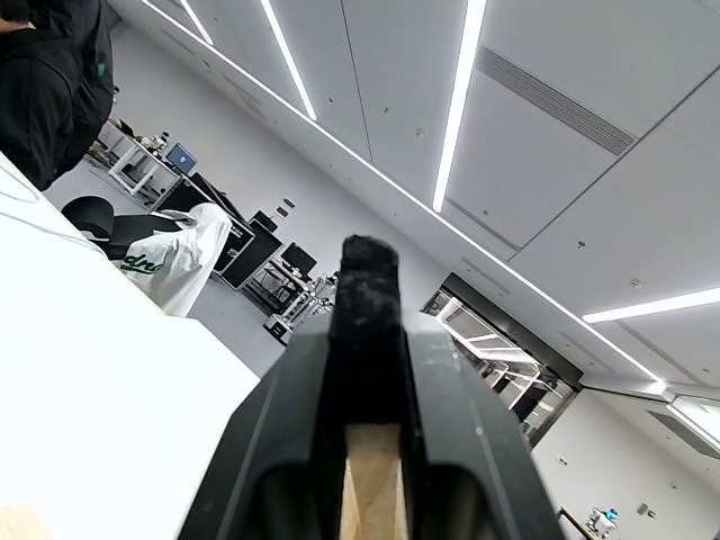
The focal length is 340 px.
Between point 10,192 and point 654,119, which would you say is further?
point 654,119

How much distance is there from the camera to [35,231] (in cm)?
63.6

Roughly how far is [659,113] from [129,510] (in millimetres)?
2495

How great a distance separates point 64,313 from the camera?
0.50m

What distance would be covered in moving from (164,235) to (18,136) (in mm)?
482

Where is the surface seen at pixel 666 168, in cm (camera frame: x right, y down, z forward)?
(171.2, -72.7, 194.3)

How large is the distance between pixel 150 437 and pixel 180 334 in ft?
1.09

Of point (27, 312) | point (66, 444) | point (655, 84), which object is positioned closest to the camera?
point (66, 444)

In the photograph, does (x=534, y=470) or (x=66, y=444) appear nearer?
(x=534, y=470)

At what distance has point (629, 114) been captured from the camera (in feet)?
6.02

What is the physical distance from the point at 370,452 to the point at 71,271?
75.5 cm

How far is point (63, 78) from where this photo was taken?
102.7 centimetres

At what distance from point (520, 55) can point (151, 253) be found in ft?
7.25

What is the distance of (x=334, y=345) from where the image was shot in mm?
71

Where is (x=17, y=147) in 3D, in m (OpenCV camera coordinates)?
(-1.002, -0.421, 0.959)

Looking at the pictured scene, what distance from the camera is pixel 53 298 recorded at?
508mm

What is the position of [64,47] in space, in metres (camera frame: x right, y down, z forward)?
(-0.938, -0.767, 1.035)

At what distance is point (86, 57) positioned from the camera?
1.12 meters

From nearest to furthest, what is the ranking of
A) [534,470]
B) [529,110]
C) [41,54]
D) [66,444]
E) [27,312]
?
1. [534,470]
2. [66,444]
3. [27,312]
4. [41,54]
5. [529,110]

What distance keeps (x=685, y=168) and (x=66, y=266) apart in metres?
2.70

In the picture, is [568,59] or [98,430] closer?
[98,430]

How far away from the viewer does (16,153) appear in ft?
3.16

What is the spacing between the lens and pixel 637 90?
1.71 m
